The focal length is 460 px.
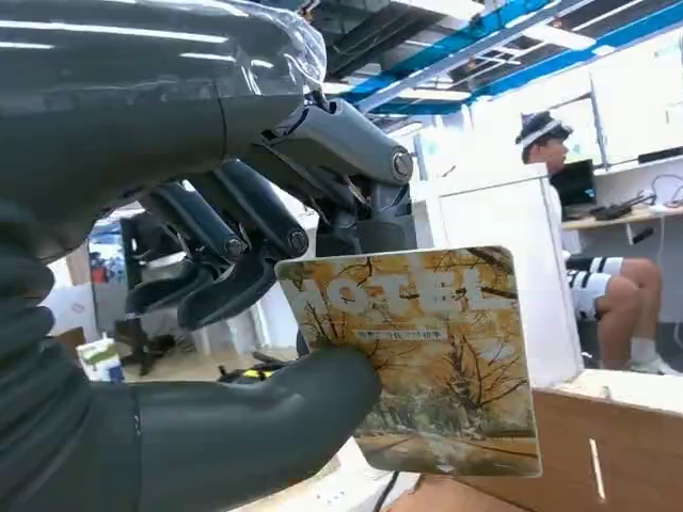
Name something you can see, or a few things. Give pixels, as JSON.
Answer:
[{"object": "card", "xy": [424, 357]}]

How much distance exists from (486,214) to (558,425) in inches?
10.78

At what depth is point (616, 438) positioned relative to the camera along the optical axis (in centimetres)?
15.5

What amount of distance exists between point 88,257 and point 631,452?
1.421 m

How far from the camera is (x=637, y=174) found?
7.026ft

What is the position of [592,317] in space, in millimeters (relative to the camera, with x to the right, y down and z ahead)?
(928, 227, 1621)

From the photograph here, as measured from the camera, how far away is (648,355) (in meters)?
1.593

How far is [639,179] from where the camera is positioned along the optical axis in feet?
7.007

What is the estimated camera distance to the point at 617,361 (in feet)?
5.284

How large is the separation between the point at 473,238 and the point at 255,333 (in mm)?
724

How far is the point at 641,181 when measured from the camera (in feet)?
6.986

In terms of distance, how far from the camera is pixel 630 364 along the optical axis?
161.1 cm

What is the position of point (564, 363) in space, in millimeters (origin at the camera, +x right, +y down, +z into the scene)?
(240, 116, 475)

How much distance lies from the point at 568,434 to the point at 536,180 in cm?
36.3

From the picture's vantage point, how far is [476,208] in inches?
16.22
